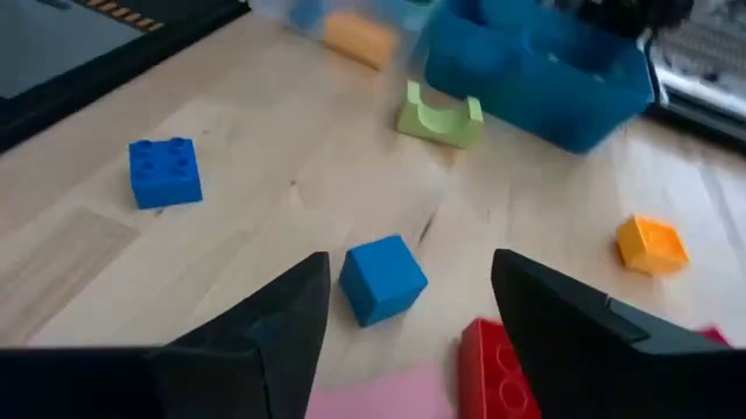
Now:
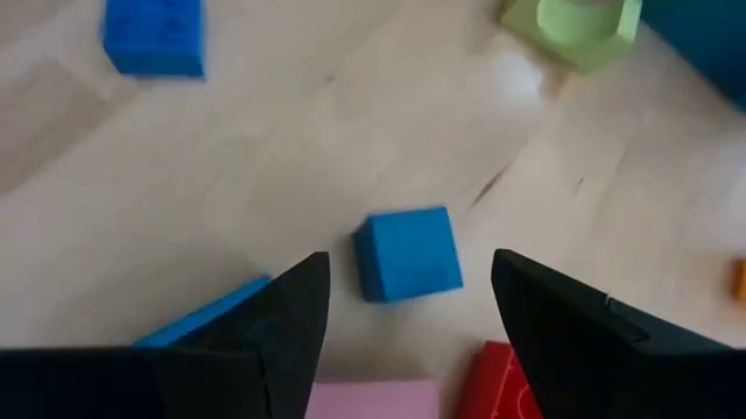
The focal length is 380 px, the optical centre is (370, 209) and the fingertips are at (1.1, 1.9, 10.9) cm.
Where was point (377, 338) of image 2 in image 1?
[376, 357]
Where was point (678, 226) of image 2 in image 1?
[566, 228]
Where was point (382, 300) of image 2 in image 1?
[374, 319]
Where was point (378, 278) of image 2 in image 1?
[369, 297]
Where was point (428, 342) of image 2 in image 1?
[415, 349]
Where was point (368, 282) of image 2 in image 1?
[361, 304]
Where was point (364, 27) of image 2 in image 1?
[307, 148]
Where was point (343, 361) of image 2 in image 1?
[348, 379]
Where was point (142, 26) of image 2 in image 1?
[158, 167]
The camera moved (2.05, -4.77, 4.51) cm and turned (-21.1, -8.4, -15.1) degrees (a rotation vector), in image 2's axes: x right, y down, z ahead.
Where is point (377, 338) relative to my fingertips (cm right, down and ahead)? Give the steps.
Match in image 1: (376, 357)
Lens distortion: small
Corrected for the turn = (376, 357) rotated by (21.1, 8.4, 15.1) degrees = (411, 216)
Disparity in y = 216 - 338 = -122 px
Pixels from centre = 216 - 209 = 7 px
Depth = (focal length × move down - pixels from centre × move ahead) / disparity = (380 × (-4.77) - 7 × 4.51) / (-122) = (-1812.6 - 31.57) / (-122) = -1844.17 / (-122) = 15.1 cm
Right of the camera = (x - centre x) × depth / focal length = (377 - 370) × 15.1 / 380 = 0.3 cm
Down from the camera = (y - centre y) × depth / focal length = (338 - 209) × 15.1 / 380 = 5.1 cm
Offset = (right, down, depth) - fingertips = (0.3, 5.1, 15.1) - (1.1, 1.9, 10.9) = (-0.8, 3.2, 4.2) cm
Between the fingers? no
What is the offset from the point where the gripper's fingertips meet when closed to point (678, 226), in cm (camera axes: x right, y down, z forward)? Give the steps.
Match in image 1: (566, 228)
Lens distortion: small
Corrected for the turn = (566, 228) rotated by (21.1, 8.4, 15.1) degrees = (655, 147)
Disparity in y = 147 - 226 = -79 px
Pixels from centre = 147 - 209 = -62 px
Depth = (focal length × move down - pixels from centre × move ahead) / disparity = (380 × (-4.77) - (-62) × 4.51) / (-79) = (-1812.6 - (-279.62)) / (-79) = -1532.98 / (-79) = 19.4 cm
Right of the camera ≈ 16.0 cm
Down from the camera ≈ 0.9 cm
Offset = (right, down, depth) - fingertips = (16.0, 0.9, 19.4) - (1.1, 1.9, 10.9) = (14.9, -1.0, 8.5) cm
Between the fingers? no
